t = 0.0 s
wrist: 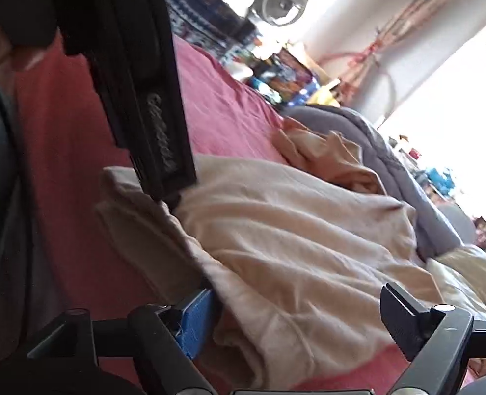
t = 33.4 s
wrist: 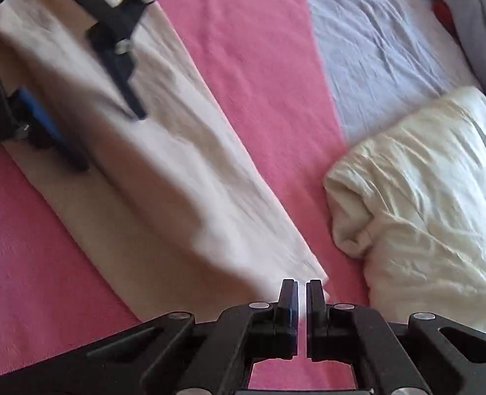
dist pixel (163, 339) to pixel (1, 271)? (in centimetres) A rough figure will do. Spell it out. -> twelve centimetres
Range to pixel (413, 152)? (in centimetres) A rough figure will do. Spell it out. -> thirty centimetres
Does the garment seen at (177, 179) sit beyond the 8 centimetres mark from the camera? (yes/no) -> yes
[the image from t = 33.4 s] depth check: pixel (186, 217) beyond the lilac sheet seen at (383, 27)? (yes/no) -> no
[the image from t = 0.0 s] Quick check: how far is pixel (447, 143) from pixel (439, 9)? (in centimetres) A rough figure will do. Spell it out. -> one hundred nineteen centimetres
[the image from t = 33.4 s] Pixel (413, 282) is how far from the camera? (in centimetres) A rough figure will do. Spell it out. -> twenty-four centimetres
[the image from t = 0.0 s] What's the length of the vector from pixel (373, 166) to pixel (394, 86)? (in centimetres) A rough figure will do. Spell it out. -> one hundred sixty-nine centimetres
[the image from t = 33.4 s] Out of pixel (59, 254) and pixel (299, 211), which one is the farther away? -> pixel (299, 211)
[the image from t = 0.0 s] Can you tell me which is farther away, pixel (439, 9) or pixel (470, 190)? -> pixel (470, 190)
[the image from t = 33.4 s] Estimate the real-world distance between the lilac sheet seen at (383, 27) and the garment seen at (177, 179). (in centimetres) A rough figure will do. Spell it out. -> forty-four centimetres
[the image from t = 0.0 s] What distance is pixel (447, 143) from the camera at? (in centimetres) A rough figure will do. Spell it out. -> two hundred eighty-seven centimetres
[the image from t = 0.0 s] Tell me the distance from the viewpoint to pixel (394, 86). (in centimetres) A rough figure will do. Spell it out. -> two hundred fifty-four centimetres
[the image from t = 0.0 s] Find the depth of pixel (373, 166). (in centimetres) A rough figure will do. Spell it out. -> one hundred twenty centimetres
